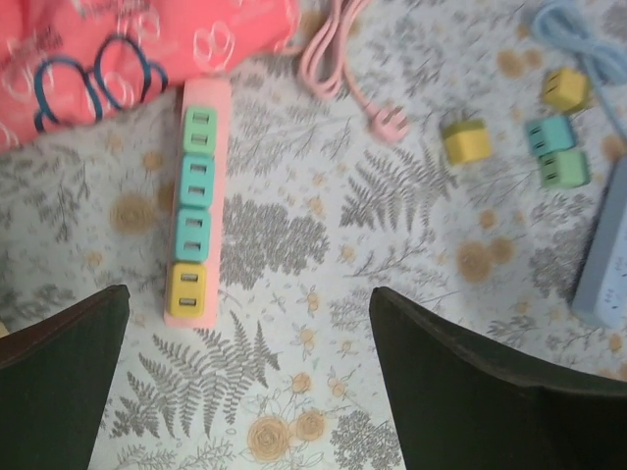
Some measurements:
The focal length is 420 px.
Is the pink power strip neither left of the centre nor in the exact middle of the photo?
no
Which direction, right or left, would you tug the pink power strip to get it farther from the middle of the image?
left
